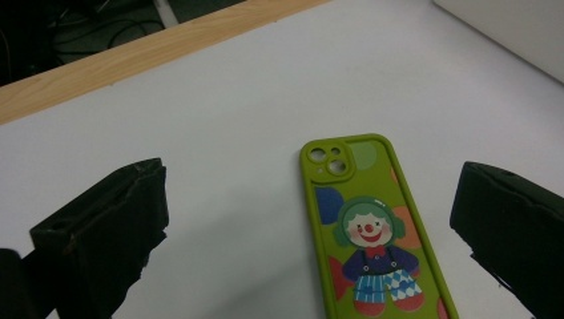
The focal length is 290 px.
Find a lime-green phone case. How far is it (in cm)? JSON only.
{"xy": [382, 282], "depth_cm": 17.9}
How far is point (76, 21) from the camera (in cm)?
148.1
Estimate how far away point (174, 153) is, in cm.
25.3
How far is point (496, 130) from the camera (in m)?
0.247
